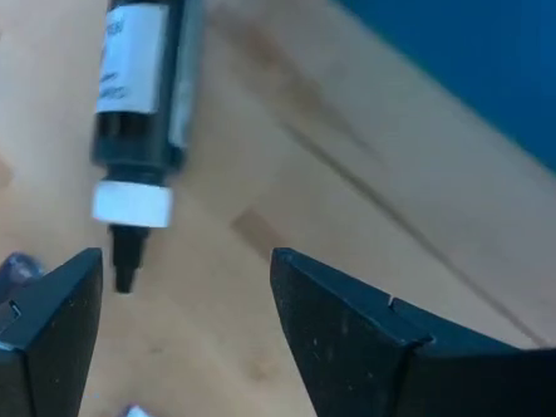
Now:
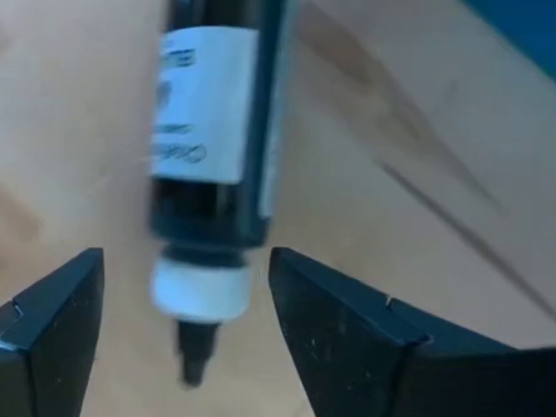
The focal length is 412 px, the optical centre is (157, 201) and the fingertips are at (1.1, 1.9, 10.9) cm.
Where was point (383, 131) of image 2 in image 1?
[283, 99]
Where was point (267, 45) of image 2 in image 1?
[175, 15]
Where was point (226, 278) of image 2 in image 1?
[149, 191]
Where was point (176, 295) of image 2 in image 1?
[110, 206]
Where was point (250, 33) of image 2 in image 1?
[162, 7]
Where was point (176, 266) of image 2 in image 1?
[109, 182]
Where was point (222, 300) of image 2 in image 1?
[146, 210]
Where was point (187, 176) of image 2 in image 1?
[114, 108]
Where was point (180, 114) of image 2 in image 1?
[111, 67]
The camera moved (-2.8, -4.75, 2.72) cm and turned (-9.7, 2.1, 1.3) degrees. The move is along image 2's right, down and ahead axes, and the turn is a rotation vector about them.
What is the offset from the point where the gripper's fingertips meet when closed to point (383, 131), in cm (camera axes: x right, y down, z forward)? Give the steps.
Same point in image 1: (283, 99)
Lens distortion: small
Without the rotation = (283, 99) rotated by (9.7, -2.1, -1.3) degrees = (270, 20)
Shift in x = 270 − 383 = -113 px
Pixels from centre = 270 − 157 = 113 px
Depth = (focal length × move right − pixels from centre × move ahead) ÷ shift = (412 × (-2.8) − 113 × 2.72) ÷ (-113) = (-1153.6 − 307.36) ÷ (-113) = -1460.96 ÷ (-113) = 12.9 cm
Right of the camera = (x − centre x) × depth ÷ focal length = (383 − 157) × 12.9 ÷ 412 = 7.1 cm
Down from the camera = (y − centre y) × depth ÷ focal length = (131 − 201) × 12.9 ÷ 412 = -2.2 cm
Offset = (right, down, depth) − fingertips = (7.1, -2.2, 12.9) − (1.1, 1.9, 10.9) = (6.0, -4.1, 2.0) cm
Between the fingers? no
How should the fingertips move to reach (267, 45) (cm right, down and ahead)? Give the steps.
Same point in image 1: (175, 15)
Lens distortion: small
Without the rotation = (175, 15) rotated by (9.7, -2.1, -1.3) degrees = (155, -77)
Shift in y = -77 − 45 = -122 px
Pixels from centre = -77 − 201 = -278 px
Depth = (focal length × move down − pixels from centre × move ahead) ÷ shift = (412 × (-4.75) − (-278) × 2.72) ÷ (-122) = (-1957 − (-756.16)) ÷ (-122) = -1200.84 ÷ (-122) = 9.8 cm
Right of the camera = (x − centre x) × depth ÷ focal length = (267 − 157) × 9.8 ÷ 412 = 2.6 cm
Down from the camera = (y − centre y) × depth ÷ focal length = (45 − 201) × 9.8 ÷ 412 = -3.7 cm
Offset = (right, down, depth) − fingertips = (2.6, -3.7, 9.8) − (1.1, 1.9, 10.9) = (1.5, -5.6, -1.1) cm
Between the fingers? no
